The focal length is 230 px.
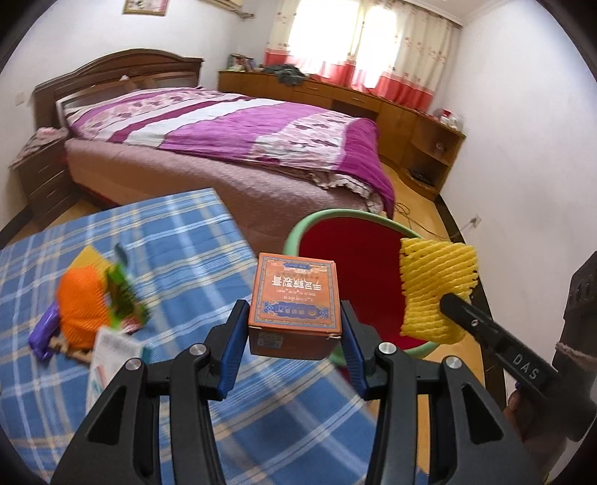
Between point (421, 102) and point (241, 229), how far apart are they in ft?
10.150

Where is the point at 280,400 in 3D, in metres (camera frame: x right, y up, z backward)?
(-0.014, -0.133, -0.166)

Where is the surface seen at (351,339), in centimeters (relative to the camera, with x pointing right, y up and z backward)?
(2.3, -3.8, -8.7)

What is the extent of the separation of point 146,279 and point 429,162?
2.725m

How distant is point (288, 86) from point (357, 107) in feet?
3.033

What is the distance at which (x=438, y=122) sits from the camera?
1.724 metres

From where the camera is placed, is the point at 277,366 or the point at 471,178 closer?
the point at 277,366

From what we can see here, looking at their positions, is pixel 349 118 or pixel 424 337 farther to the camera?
pixel 349 118

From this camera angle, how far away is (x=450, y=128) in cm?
163.1

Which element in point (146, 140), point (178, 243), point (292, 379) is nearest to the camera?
point (292, 379)

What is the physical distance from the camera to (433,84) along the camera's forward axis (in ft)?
6.805

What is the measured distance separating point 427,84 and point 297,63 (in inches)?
71.84

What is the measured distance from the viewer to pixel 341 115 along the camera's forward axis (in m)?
1.660

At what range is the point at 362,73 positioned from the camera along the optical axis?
7.588 ft

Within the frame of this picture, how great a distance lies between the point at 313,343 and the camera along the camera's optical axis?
10.6 cm

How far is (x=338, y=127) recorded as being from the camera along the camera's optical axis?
1.193 m

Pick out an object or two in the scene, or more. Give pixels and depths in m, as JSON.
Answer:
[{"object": "orange box", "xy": [295, 299], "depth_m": 0.111}, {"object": "red bin", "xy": [358, 269], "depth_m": 0.423}]

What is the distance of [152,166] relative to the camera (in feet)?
2.364
